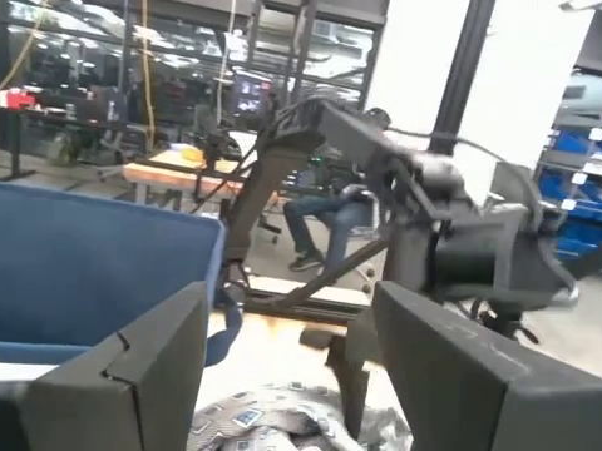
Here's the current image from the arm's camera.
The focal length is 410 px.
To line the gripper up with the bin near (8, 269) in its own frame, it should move 29.2 centimeters left and 14.1 centimeters down.
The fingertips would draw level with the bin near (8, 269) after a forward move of 31.0 centimeters.
